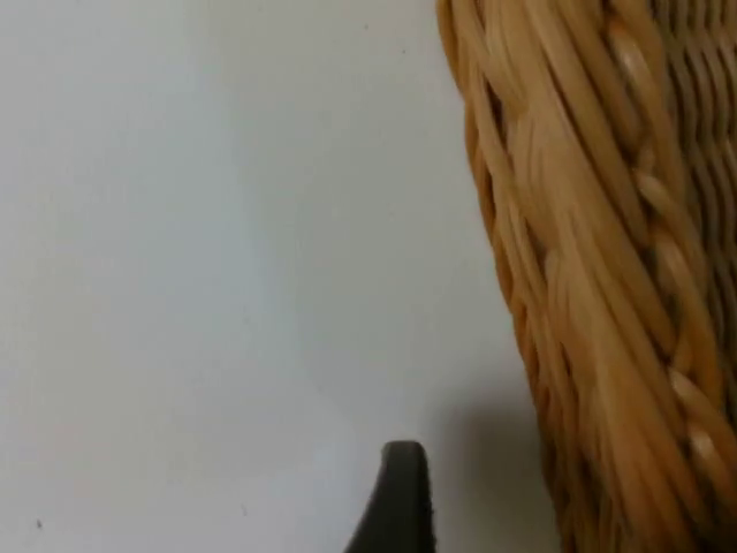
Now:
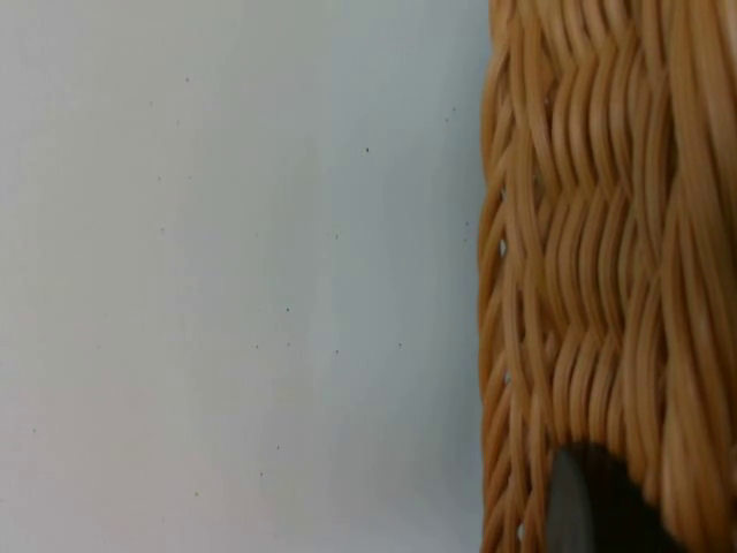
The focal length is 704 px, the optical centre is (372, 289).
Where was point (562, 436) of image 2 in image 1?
moved
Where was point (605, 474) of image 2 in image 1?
on the gripper
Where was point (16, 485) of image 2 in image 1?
out of view
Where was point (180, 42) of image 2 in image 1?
out of view
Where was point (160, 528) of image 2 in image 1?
out of view
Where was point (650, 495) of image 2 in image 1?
on the gripper
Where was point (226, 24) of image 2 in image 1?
out of view
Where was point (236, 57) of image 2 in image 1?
out of view
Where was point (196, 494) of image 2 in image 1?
out of view
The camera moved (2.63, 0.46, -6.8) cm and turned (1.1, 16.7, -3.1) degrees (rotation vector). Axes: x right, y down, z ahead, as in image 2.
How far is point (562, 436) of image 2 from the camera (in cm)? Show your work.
Same point in image 1: it moved, so can't triangulate
Depth ≈ 12.3 cm
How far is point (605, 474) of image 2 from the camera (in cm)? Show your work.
Same point in image 1: it moves with the camera, so can't triangulate
Depth ≈ 10.4 cm
